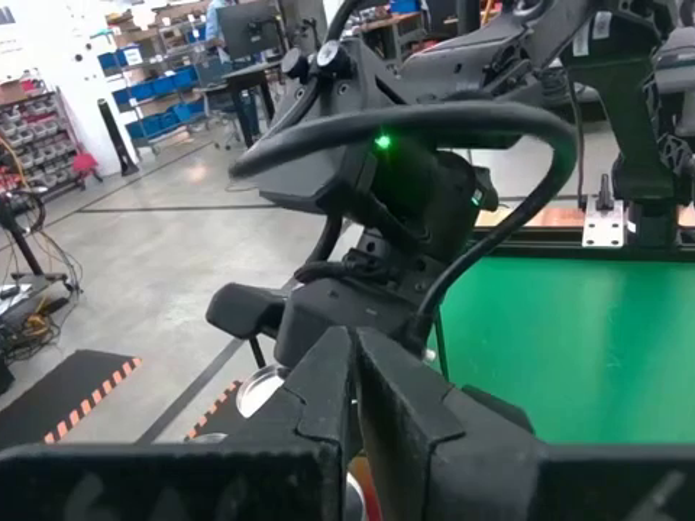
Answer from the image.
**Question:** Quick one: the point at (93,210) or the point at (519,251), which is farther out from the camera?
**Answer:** My answer is the point at (93,210).

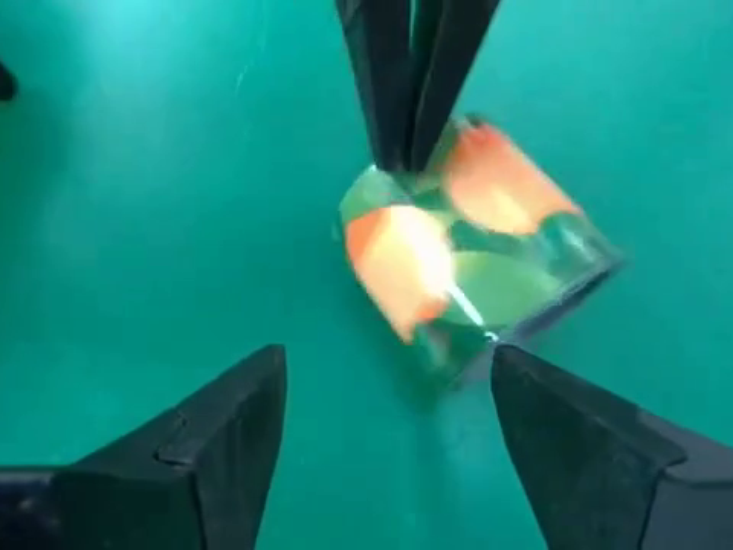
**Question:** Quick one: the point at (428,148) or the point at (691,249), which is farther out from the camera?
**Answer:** My answer is the point at (691,249).

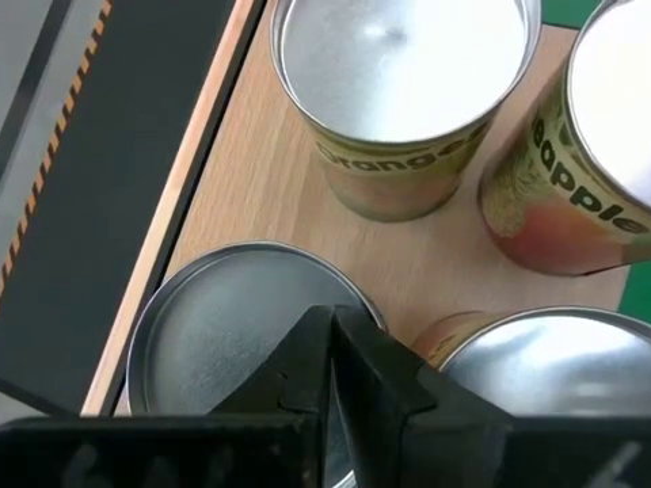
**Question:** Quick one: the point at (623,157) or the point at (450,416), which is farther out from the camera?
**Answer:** My answer is the point at (623,157).

